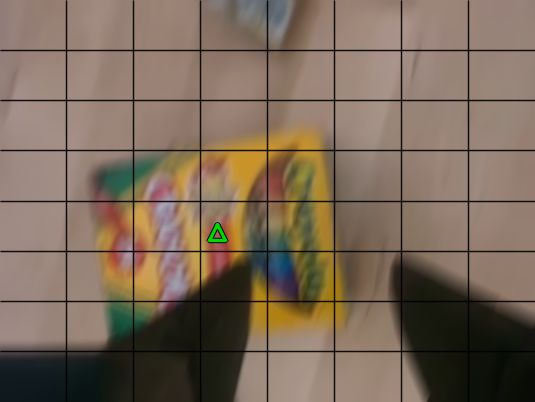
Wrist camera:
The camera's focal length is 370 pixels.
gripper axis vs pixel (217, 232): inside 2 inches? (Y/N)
Y.

